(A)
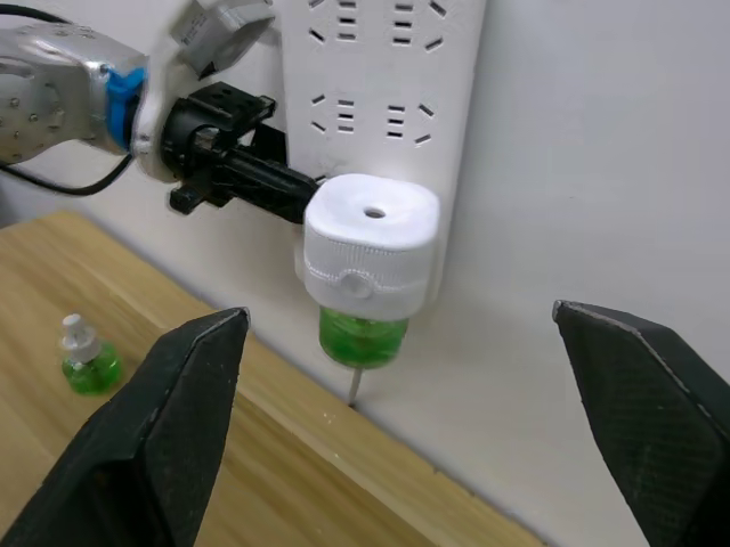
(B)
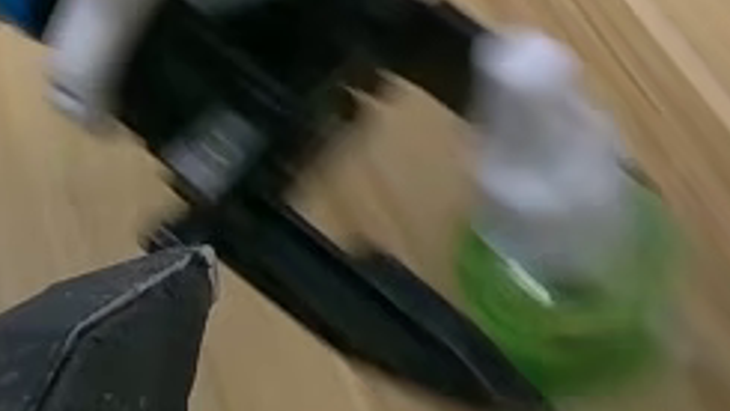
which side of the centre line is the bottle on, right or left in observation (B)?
right

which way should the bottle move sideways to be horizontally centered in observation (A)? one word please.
right

